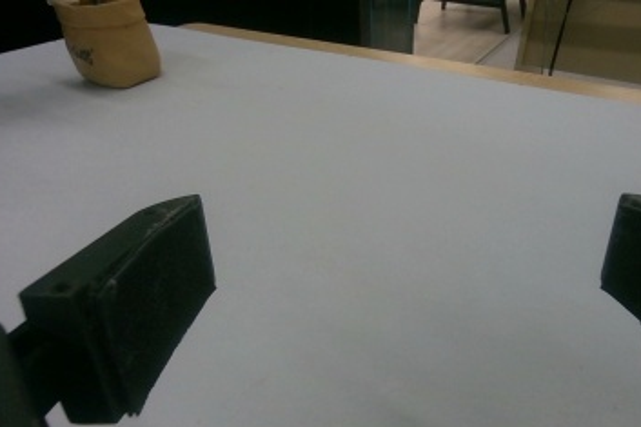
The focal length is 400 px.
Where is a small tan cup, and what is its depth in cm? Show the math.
Position in the image: (106, 28)
Edge pixels: (70, 51), (147, 25)
Apparent size = √((147 - 70)² + (51 - 25)²) = 81 px
True size ≈ 7.6 cm
Distance = focal length × true size / apparent size = 400 × 7.6 / 81 = 37.5 cm
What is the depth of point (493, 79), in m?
0.445
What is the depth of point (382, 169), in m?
0.275
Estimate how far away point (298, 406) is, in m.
0.149
